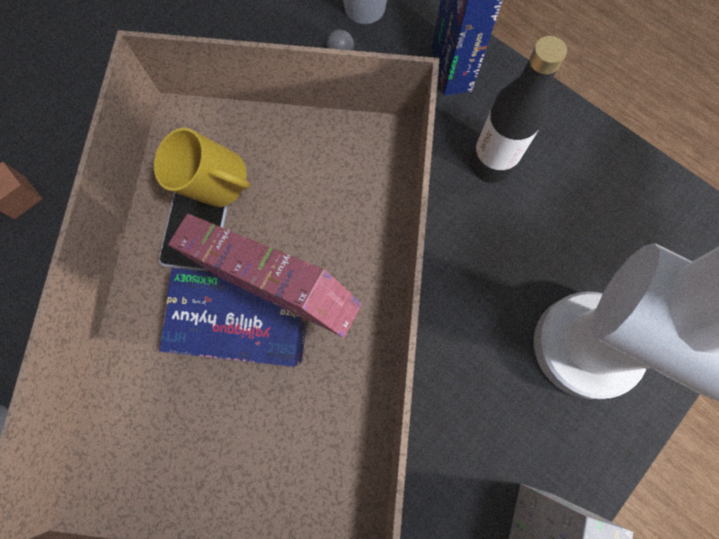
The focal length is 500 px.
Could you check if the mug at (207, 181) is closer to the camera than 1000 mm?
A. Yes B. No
A
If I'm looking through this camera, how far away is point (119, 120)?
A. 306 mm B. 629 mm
B
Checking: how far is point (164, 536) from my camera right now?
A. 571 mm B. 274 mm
A
